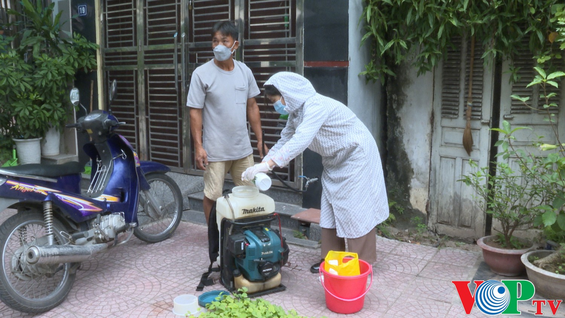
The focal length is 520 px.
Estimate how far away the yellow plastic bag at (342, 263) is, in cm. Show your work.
Opposite edges: (324, 263), (359, 263)
Real size ≈ 23.8 cm
Size in the image = 359 − 324 = 35 px
Distance = focal length × real size / size in the image = 520 × 23.8 / 35 = 353.6 cm
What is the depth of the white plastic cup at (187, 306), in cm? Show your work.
Opposite edges: (173, 306), (199, 306)
Real size ≈ 18.1 cm
Size in the image = 199 − 173 = 26 px
Distance = focal length × real size / size in the image = 520 × 18.1 / 26 = 362.0 cm
